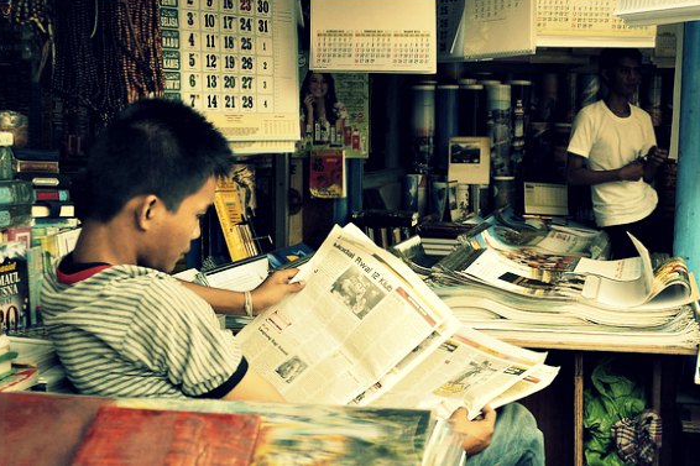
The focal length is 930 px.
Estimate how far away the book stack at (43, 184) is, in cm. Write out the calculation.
Edges: (43, 150), (43, 223)
Real size ≈ 21.2 cm
Size in the image = 223 - 150 = 73 px
Depth = focal length · real size / size in the image = 930 · 21.2 / 73 = 270.1 cm
